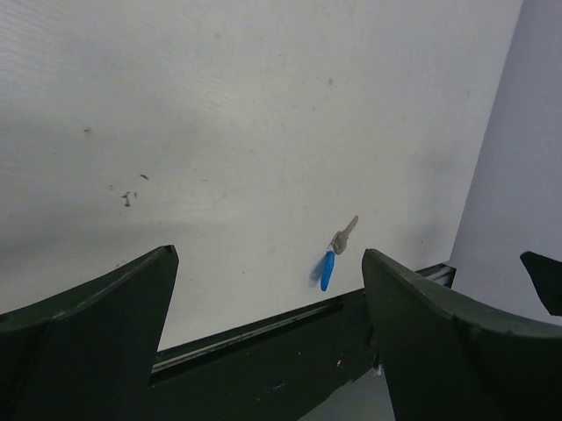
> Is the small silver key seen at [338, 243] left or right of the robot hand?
right
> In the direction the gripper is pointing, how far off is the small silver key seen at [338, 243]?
5.4 in
